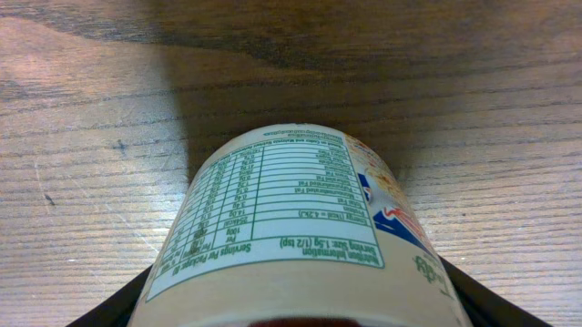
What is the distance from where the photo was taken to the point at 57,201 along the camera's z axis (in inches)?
4.00

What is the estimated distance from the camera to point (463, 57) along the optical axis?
0.08 meters

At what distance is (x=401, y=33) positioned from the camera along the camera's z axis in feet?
0.24

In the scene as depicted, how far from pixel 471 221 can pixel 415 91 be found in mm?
57

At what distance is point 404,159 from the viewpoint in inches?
3.65

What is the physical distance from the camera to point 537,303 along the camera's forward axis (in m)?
0.13

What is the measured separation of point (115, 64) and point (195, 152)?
0.104ft

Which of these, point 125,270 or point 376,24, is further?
point 125,270

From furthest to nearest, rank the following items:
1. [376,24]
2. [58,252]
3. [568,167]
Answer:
[58,252], [568,167], [376,24]

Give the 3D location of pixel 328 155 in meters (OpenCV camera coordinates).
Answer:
(0.009, -0.002, 0.073)

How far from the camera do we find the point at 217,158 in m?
0.08

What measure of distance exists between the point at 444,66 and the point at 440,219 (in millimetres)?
55

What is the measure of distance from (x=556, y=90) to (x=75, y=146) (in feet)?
0.46

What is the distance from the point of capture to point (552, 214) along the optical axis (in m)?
0.10

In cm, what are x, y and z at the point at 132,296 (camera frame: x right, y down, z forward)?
(-3.6, 3.0, 6.6)

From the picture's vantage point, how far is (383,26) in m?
0.07

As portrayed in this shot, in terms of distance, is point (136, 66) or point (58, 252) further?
point (58, 252)

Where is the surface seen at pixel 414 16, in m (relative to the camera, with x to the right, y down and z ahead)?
(0.030, -0.035, 0.071)

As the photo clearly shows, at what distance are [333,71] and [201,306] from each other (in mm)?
62

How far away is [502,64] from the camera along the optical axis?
0.08m

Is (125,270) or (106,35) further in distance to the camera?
(125,270)

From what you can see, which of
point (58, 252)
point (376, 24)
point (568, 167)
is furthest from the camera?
point (58, 252)

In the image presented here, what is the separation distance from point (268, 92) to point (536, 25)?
0.07 meters
